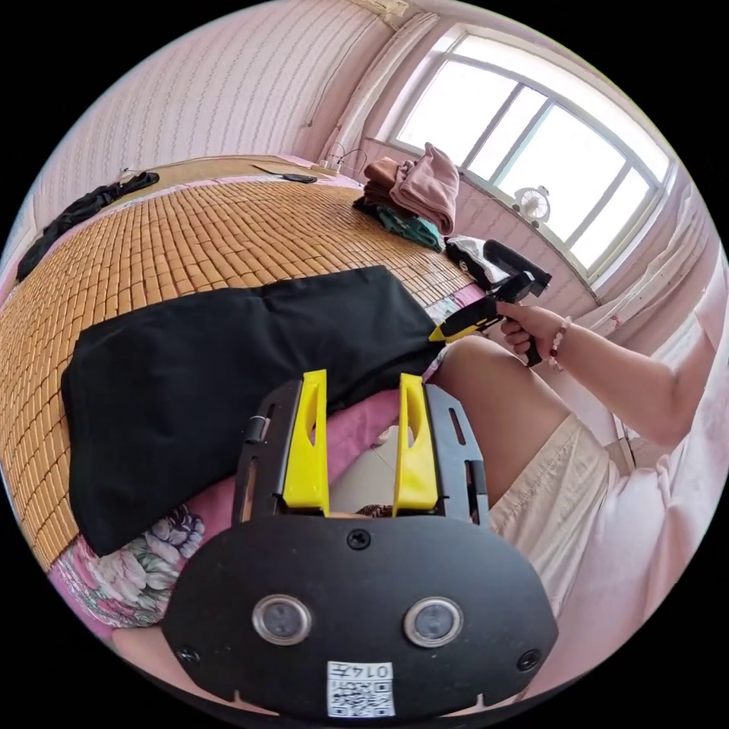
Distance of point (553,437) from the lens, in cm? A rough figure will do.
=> 20 centimeters
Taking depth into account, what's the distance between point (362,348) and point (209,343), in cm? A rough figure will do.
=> 19 centimeters
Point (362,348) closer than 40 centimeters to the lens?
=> yes
